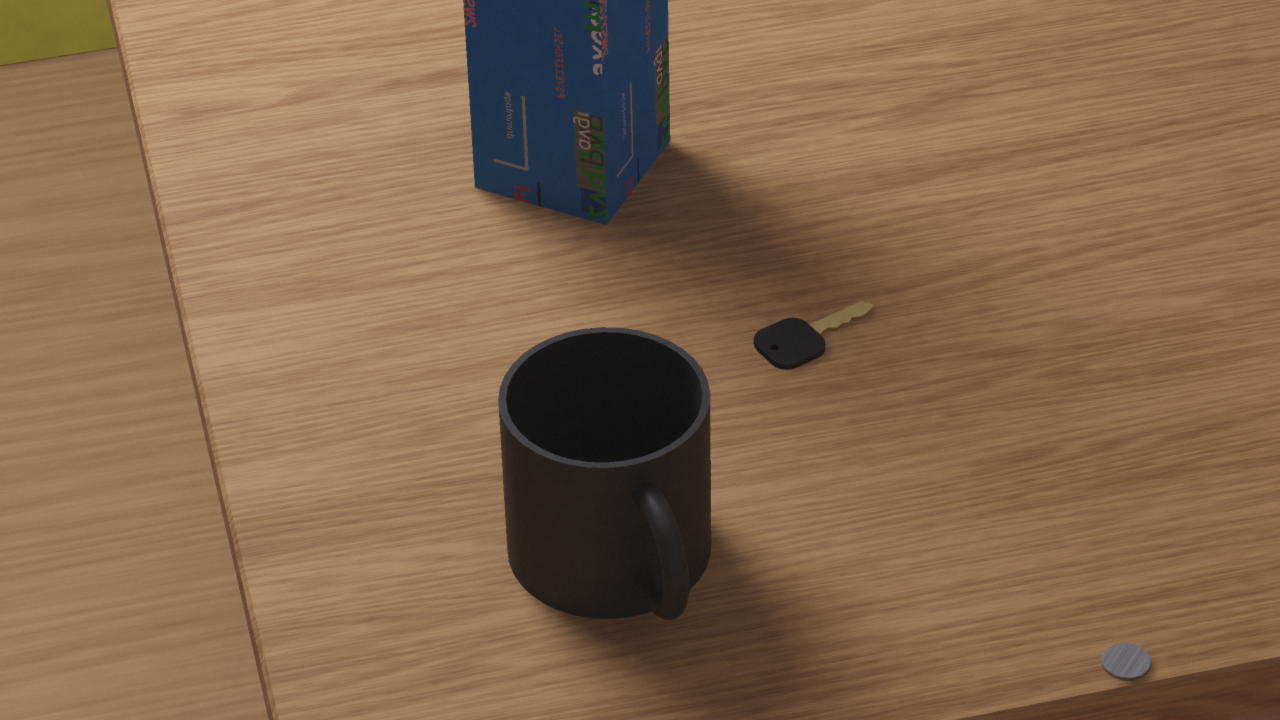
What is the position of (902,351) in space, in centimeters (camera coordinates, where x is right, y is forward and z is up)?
(11.1, 149.1, 0.4)

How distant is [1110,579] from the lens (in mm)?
1385

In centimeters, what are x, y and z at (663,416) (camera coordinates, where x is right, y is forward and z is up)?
(0.9, 140.0, -2.2)

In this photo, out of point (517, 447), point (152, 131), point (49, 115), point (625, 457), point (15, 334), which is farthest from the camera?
point (49, 115)

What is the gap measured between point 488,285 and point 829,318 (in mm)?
149

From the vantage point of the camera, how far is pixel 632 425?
141.1 cm

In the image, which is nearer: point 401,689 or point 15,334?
point 401,689

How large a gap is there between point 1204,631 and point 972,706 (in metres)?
0.100

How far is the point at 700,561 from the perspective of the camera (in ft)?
4.542

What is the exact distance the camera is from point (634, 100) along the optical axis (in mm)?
1547

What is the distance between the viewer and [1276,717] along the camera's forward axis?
2448 mm

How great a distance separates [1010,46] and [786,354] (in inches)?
9.78

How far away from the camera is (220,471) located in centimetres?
144.3

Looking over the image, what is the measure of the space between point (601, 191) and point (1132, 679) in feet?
1.143

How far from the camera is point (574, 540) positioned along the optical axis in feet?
4.425

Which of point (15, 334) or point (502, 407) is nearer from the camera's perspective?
point (502, 407)

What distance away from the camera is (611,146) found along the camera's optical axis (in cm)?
153.7

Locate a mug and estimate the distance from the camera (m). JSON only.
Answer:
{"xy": [608, 510], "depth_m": 1.336}

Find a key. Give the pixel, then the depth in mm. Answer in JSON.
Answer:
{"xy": [803, 337], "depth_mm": 1494}
